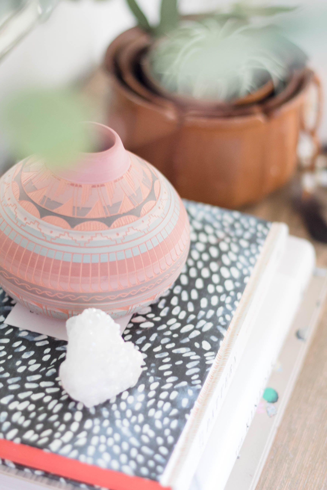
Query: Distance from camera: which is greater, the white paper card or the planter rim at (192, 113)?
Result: That would be the planter rim.
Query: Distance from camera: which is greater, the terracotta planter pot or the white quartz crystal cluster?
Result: That would be the terracotta planter pot.
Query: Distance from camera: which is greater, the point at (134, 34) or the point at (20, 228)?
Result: That would be the point at (134, 34).
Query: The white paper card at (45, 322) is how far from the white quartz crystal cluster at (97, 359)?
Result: My estimate is 75 millimetres.
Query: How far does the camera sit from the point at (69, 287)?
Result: Looks like 447 millimetres.
